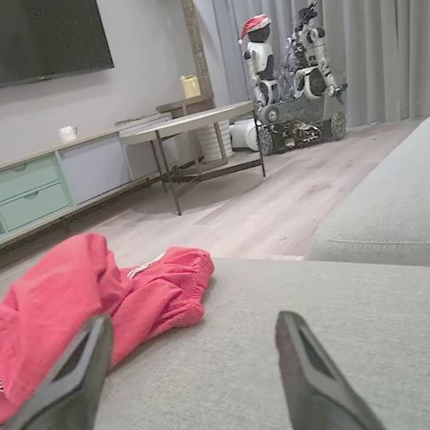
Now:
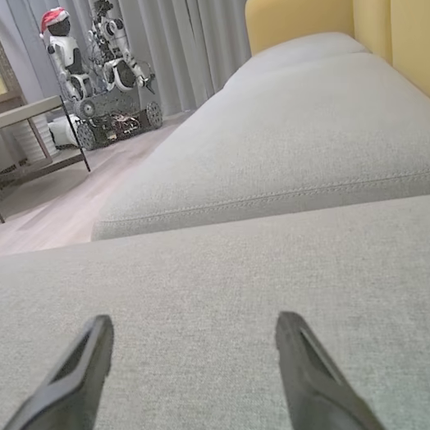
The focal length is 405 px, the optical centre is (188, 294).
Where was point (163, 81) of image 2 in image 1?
[354, 92]
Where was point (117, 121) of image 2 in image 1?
[299, 129]
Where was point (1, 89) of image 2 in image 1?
[196, 91]
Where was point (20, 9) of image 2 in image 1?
[225, 16]
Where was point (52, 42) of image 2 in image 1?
[249, 48]
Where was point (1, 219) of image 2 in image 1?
[178, 211]
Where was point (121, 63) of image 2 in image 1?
[314, 71]
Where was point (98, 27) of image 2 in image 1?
[298, 35]
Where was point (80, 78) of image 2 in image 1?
[268, 84]
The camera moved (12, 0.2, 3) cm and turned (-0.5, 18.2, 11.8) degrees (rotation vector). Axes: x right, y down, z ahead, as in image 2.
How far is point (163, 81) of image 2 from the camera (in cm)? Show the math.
Match in image 1: (354, 92)
Lens distortion: small
Corrected for the turn = (354, 92) rotated by (0.5, -18.2, -11.8) degrees = (177, 84)
Parallax in x = 177 − 163 = 14 px
Pixels from centre = 177 − 188 = -11 px
Depth = (focal length × move right − pixels from centre × move ahead) / parallax = (405 × 12 − (-11) × 3) / 14 = (4860 − (-33)) / 14 = 4893 / 14 = 349.5 cm
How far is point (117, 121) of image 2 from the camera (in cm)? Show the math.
Match in image 1: (299, 129)
Lens distortion: small
Corrected for the turn = (299, 129) rotated by (0.5, -18.2, -11.8) degrees = (133, 123)
Parallax in x = 133 − 117 = 16 px
Pixels from centre = 133 − 188 = -55 px
Depth = (focal length × move right − pixels from centre × move ahead) / parallax = (405 × 12 − (-55) × 3) / 16 = (4860 − (-165)) / 16 = 5025 / 16 = 314.1 cm
